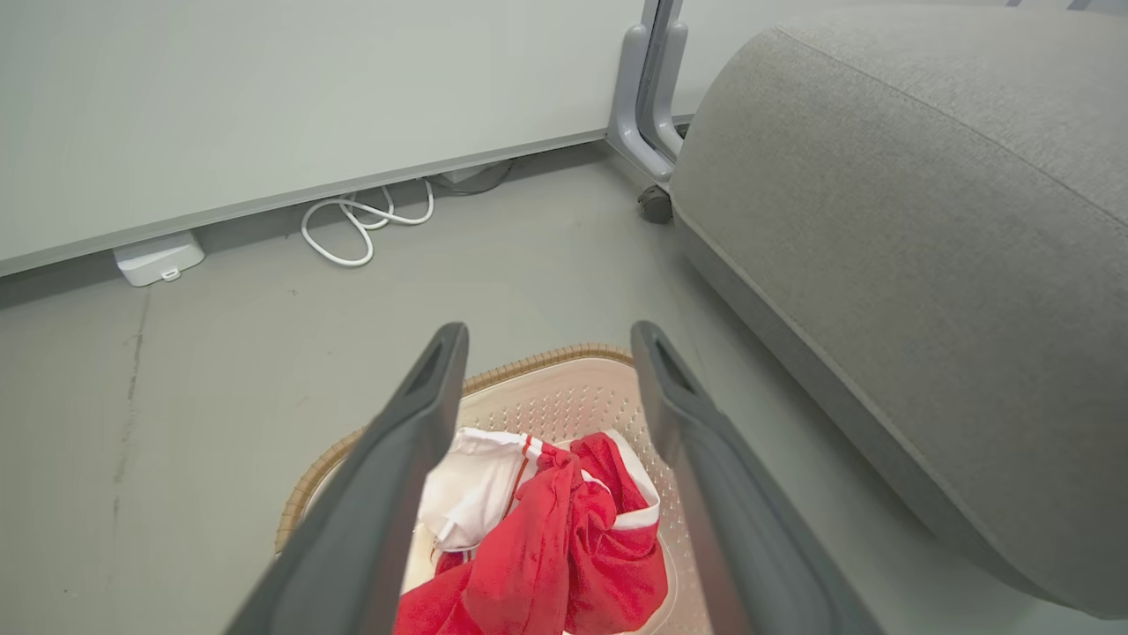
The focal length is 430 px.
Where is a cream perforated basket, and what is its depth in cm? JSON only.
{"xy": [561, 395], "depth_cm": 38.5}
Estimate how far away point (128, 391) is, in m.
0.460
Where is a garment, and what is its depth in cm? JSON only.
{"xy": [566, 570], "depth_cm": 26.8}
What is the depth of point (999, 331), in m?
0.280
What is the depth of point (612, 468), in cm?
37.4
